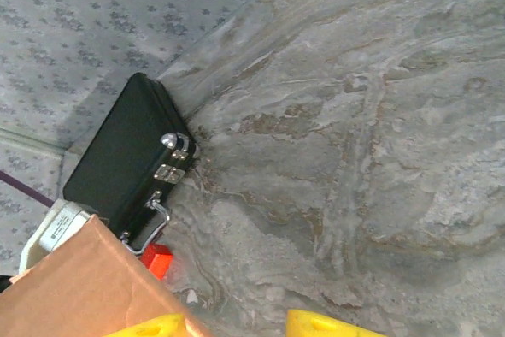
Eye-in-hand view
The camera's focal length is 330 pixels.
Q1. Which thirds line would the red block at (156, 257) have to cross the centre of the frame to reach: right or left? Format: JSON
A1. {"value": "right"}

Q2. If the black case at (143, 149) were slid sideways to the farther side edge of the photo, which edge would it reach, left or right? Format: JSON
A2. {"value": "right"}

